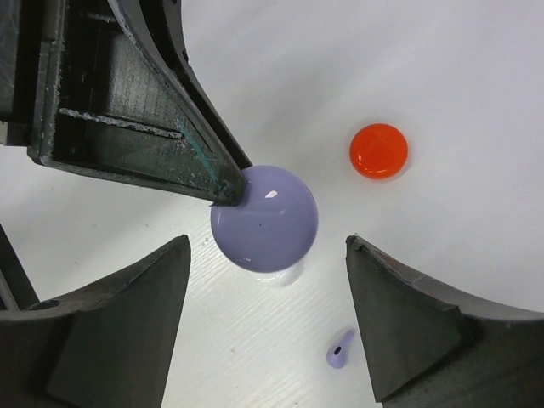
Compute the offset of the lilac earbud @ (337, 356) from the fingertips (where they meet when closed) in the camera frame, x forward, y left, z up, in inches. (4.7, -2.2, -4.2)
How far is the red disc from the fingertips along the camera's axes (x forward, y left, z up)? Express x, y, z in inches as the signed offset from the fingertips to it. (5.3, -3.7, 2.6)
